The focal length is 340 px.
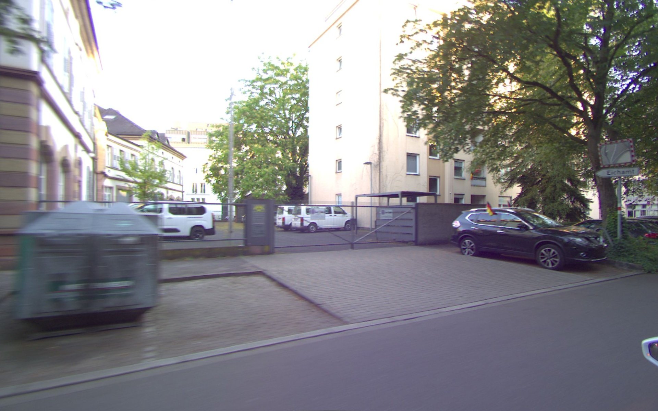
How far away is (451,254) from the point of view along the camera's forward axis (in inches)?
444

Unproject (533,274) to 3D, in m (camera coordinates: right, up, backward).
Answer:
(5.00, -1.57, -8.37)

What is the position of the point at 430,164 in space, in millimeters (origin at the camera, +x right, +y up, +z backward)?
(7902, 3318, -26917)

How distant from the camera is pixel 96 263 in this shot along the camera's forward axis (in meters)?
4.25

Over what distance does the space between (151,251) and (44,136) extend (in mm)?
8081

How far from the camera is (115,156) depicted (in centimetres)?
3199

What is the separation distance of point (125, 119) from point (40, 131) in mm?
34832

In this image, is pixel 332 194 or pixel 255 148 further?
pixel 255 148

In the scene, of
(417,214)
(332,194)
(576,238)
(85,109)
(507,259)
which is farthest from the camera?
(332,194)

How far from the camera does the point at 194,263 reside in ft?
29.2

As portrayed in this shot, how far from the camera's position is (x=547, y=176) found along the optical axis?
2310 centimetres

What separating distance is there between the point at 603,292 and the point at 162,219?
50.4ft

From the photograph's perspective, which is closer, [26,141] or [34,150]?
[26,141]

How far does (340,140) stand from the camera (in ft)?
91.8

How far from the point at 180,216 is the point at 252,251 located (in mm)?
6383

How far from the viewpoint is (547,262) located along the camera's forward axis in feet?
31.6

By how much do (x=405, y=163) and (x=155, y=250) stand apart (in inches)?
890

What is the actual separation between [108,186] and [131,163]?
332cm

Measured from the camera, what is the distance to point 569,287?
714 centimetres

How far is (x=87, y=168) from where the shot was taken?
18.8 meters

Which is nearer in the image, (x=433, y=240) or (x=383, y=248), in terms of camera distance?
(x=383, y=248)

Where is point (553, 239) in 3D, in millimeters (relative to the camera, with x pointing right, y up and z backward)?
(6263, -859, -9497)

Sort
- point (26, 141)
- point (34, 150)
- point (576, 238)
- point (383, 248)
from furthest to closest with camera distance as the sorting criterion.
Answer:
point (383, 248) > point (576, 238) > point (34, 150) > point (26, 141)
